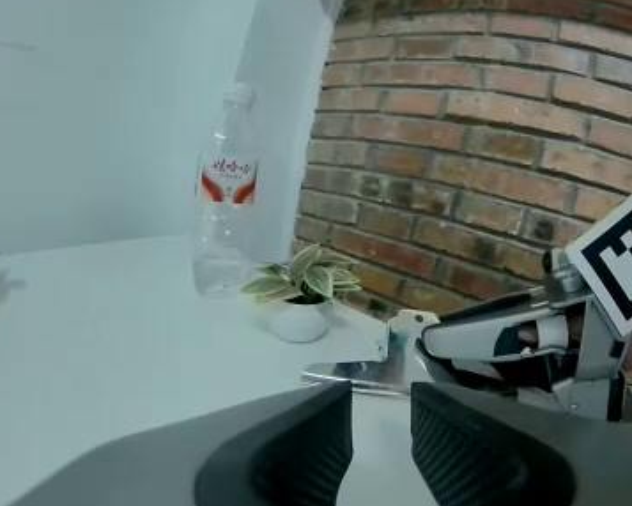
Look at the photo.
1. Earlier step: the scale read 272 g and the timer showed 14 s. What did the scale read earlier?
The scale read 272 g.
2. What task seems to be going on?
Perhaps reaching for a tabletop item
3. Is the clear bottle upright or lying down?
Upright
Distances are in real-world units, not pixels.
4. Say how far pixel [367, 186] is from pixel [570, 229].
0.369 metres
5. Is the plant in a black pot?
No, the plant's pot is white.
6. Figure out whether pixel [257, 328] or pixel [395, 347] is nearer the camera.
pixel [395, 347]
